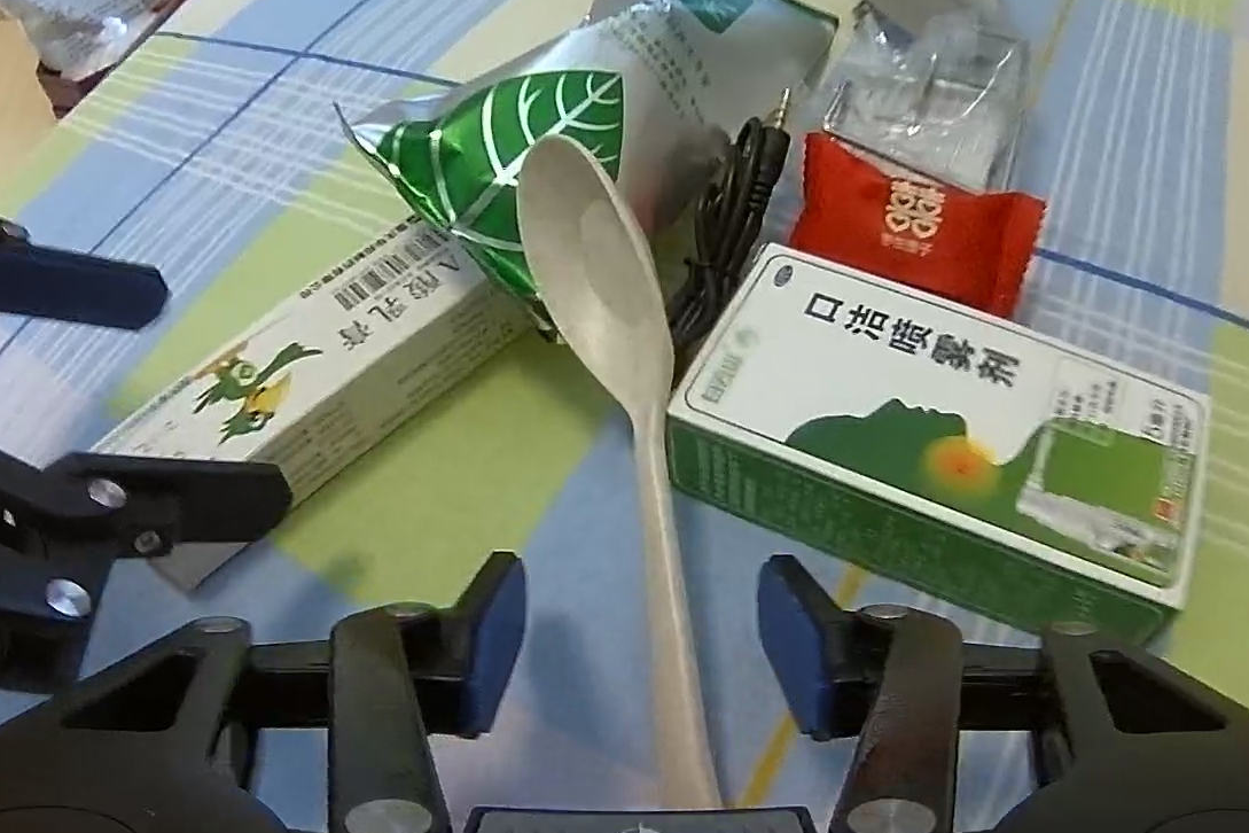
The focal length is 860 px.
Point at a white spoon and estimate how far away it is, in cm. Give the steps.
Pixel: (586, 250)
Edges: (558, 136), (704, 713)
Size in pixels = √((704 − 558)² + (713 − 136)²) = 595 px
Actual size ≈ 12.4 cm
Depth = focal length × actual size / size in pixels = 860 × 12.4 / 595 = 17.9 cm
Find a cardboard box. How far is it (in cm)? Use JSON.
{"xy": [930, 442], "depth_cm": 16.2}
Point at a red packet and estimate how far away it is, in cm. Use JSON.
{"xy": [957, 244], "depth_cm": 19.6}
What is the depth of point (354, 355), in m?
0.195
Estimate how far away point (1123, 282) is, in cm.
21.6
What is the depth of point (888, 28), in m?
0.263
